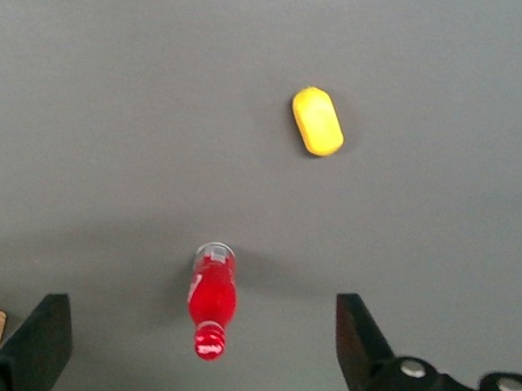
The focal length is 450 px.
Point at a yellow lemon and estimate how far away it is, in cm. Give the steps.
Position in the image: (317, 122)
Edges: (306, 88), (328, 155)
Size in pixels = √((328 − 306)² + (155 − 88)²) = 71 px
Physical size ≈ 8.1 cm
Depth = focal length × physical size ÷ size in pixels = 450 × 8.1 ÷ 71 = 51.3 cm
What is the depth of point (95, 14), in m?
0.522
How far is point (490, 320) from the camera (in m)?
0.604
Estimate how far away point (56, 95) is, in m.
0.538
